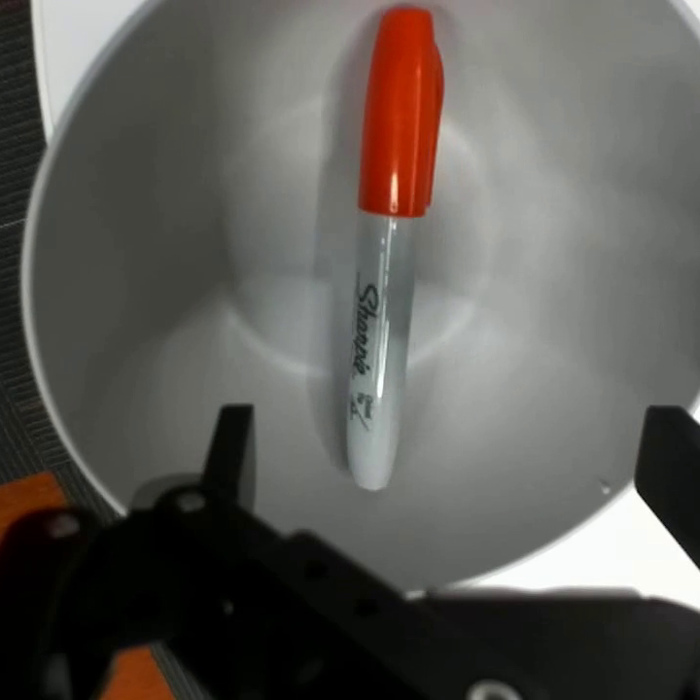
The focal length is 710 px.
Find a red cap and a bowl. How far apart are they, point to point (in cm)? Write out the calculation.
Red cap: pixel (406, 66), depth ≈ 18.4 cm
Bowl: pixel (583, 241), depth ≈ 21.2 cm
Offset across the image ≈ 6.9 cm
Depth offset = 21.2 - 18.4 = 2.8 cm
Straight-line distance = √(offset across the image² + depth offset²) = √(6.9² + 2.8²) = 7.4 cm
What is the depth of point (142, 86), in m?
0.151
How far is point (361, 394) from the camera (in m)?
0.221
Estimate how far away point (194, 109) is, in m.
0.181
